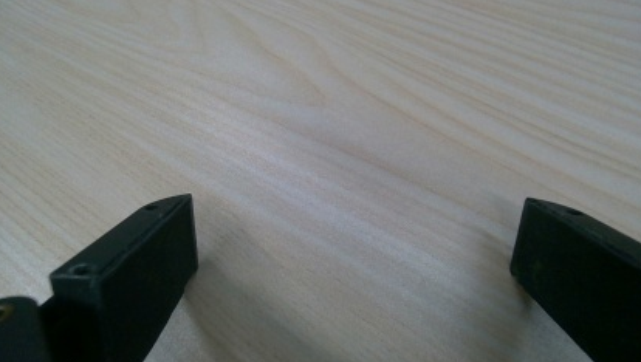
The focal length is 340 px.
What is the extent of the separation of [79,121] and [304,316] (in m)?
0.106

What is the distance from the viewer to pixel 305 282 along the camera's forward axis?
0.314 feet

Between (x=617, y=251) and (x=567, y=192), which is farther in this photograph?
(x=567, y=192)

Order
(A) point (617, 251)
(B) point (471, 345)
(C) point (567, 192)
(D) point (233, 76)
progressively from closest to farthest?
(A) point (617, 251) → (B) point (471, 345) → (C) point (567, 192) → (D) point (233, 76)

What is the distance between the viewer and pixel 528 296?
9.4cm

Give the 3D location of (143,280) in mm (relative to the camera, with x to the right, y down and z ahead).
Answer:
(-33, 19, 62)

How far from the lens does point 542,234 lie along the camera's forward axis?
7.4 centimetres

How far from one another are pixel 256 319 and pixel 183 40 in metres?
0.116

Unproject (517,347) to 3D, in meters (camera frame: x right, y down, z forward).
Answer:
(0.052, 0.044, 0.088)

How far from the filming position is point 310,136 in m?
0.119

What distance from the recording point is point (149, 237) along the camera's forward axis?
63mm

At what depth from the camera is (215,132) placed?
12.0 centimetres

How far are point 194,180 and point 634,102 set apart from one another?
163 millimetres

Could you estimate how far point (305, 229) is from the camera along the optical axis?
4.05 inches

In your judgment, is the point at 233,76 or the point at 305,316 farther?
the point at 233,76

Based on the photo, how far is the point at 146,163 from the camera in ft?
0.373

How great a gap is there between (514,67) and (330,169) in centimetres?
8.8

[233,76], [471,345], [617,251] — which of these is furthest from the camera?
[233,76]

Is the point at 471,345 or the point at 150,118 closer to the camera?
the point at 471,345

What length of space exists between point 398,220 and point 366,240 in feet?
0.040

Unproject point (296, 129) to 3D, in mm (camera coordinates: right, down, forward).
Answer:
(-9, -19, 120)

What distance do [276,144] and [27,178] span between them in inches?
3.28

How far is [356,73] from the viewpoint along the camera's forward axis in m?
0.133
